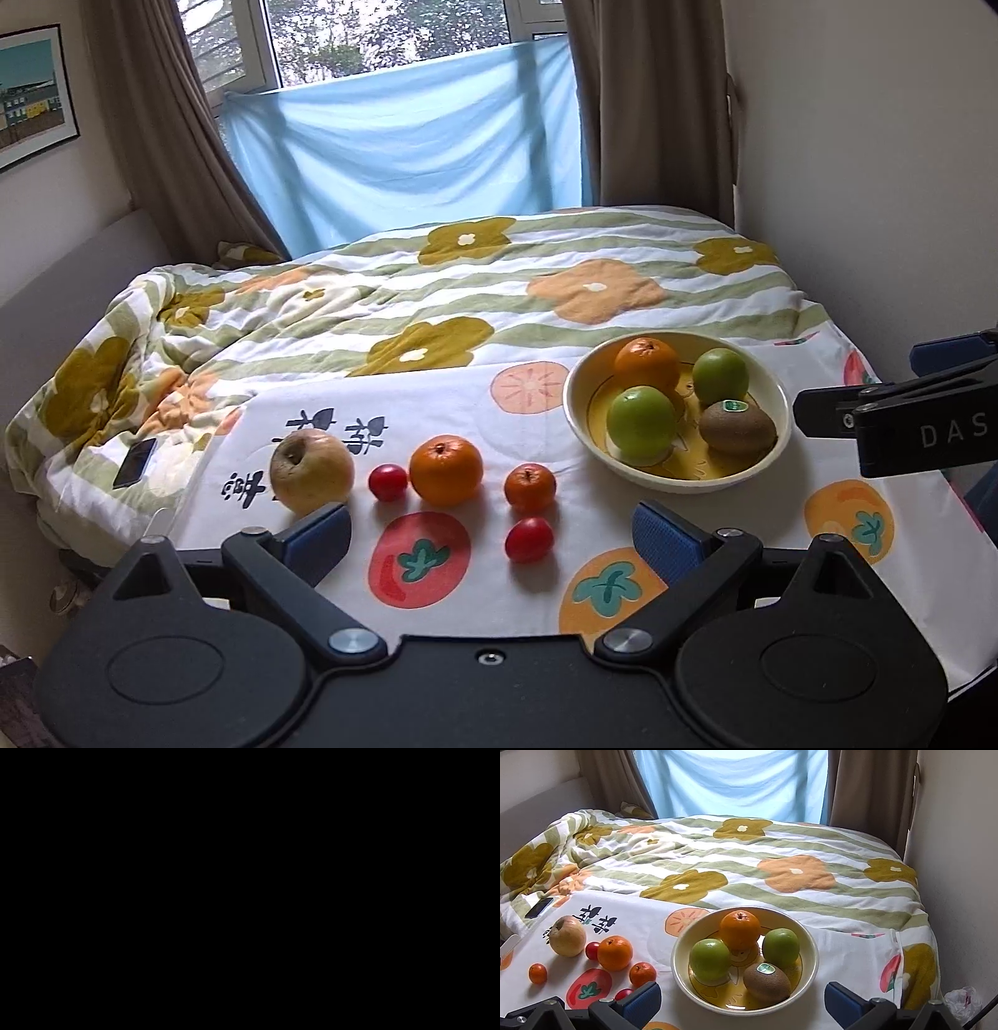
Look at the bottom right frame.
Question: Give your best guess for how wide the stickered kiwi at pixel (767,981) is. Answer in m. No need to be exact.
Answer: 0.05 metres

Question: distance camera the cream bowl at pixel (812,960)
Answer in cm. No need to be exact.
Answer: 34 centimetres

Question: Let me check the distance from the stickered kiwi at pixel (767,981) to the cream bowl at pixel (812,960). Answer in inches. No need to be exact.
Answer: 3 inches

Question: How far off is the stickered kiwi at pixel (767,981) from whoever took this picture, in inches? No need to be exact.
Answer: 12 inches

